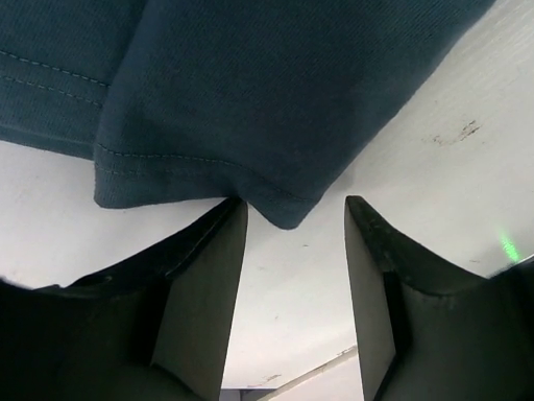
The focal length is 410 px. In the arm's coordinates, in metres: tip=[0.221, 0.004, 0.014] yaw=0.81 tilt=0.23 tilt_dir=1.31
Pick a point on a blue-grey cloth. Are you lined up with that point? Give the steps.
Blue-grey cloth: pixel (209, 48)
Spot straight below the gripper: (295, 203)
Gap right in the picture ~ -0.019 m
Gap up in the picture ~ 0.073 m
Picture right, in the arm's axes = (cos(yaw), sin(yaw)) = (cos(0.81), sin(0.81)) = (0.689, 0.724)
Picture up, in the arm's axes = (-sin(yaw), cos(yaw)) = (-0.724, 0.689)
Move = gap right * picture right + gap up * picture up = -0.019 * (0.689, 0.724) + 0.073 * (-0.724, 0.689) = (-0.066, 0.037) m
New position = tip + move = (0.221, 0.004) + (-0.066, 0.037) = (0.155, 0.041) m
Length of the move = sqrt((-0.066)**2 + 0.037**2) = 0.076 m
Lined up (within 0.02 m)? 0.076 >= 0.02, so no
